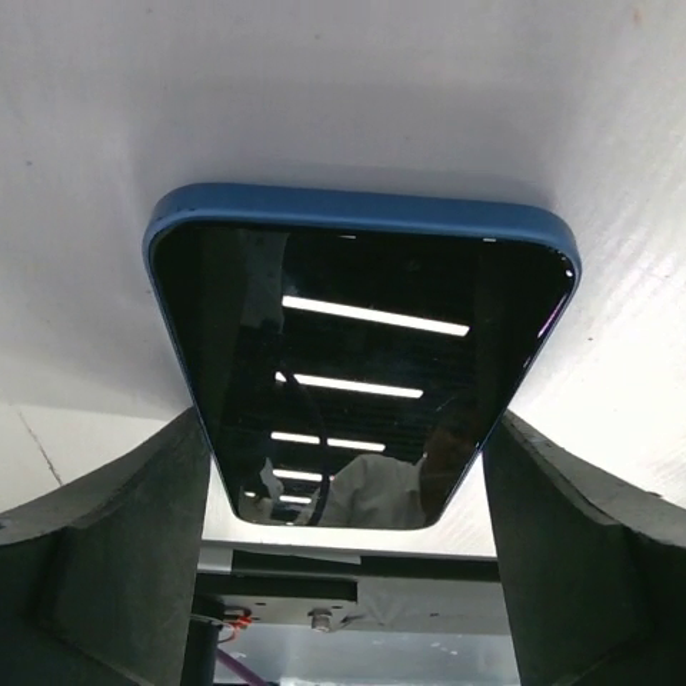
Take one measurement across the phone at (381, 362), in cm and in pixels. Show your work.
Physical size ≈ 7.1 cm
Edges: (176, 348), (525, 373)
Apparent size = √((525 - 176)² + (373 - 348)²) = 350 px
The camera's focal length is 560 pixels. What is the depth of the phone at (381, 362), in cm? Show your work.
Depth = focal length · physical size / apparent size = 560 · 7.1 / 350 = 11.4 cm
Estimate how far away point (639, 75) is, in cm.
7.4
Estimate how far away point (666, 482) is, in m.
0.187
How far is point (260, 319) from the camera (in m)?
0.103
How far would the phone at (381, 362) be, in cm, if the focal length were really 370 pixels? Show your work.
Depth = focal length · physical size / apparent size = 370 · 7.1 / 350 = 7.5 cm
